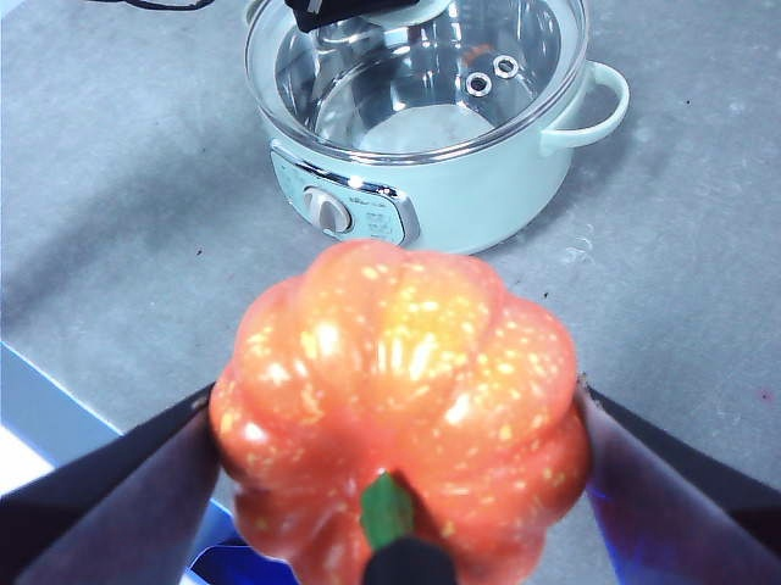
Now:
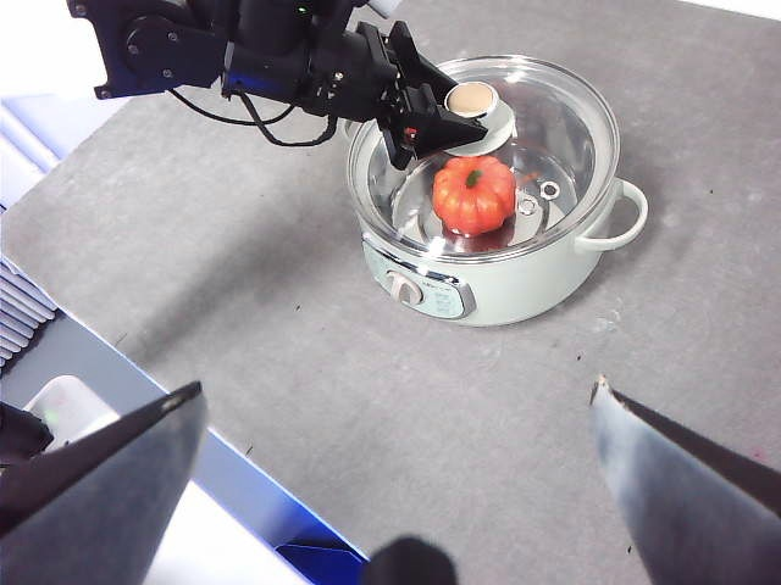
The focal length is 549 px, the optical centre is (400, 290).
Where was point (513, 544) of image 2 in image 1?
hidden
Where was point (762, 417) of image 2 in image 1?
[766, 352]
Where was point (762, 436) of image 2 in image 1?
[768, 374]
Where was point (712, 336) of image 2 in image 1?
[700, 262]
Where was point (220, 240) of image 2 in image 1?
[102, 177]
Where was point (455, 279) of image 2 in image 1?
[392, 191]
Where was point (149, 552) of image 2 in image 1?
on the gripper
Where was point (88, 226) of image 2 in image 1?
out of view
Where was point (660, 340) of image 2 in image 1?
[641, 269]
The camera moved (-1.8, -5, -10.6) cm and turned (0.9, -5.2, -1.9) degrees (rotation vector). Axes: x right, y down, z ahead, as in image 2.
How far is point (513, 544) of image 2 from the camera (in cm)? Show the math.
In image 1: hidden, so can't triangulate
Depth by eye ≈ 45.4 cm
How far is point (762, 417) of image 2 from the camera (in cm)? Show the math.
In image 1: (766, 352)
Lens distortion: small
With the camera's turn undone = (766, 352) rotated by (-0.9, 5.2, 1.9) degrees = (841, 379)
Shift in x = 841 - 762 = 79 px
Pixels from centre = 841 - 400 = 441 px
Depth = (focal length × move right - pixels from centre × move ahead) / shift = (549 × (-1.8) - 441 × (-10.6)) / 79 = (-988.2 - (-4674.6)) / 79 = 3686.4 / 79 = 46.7 cm
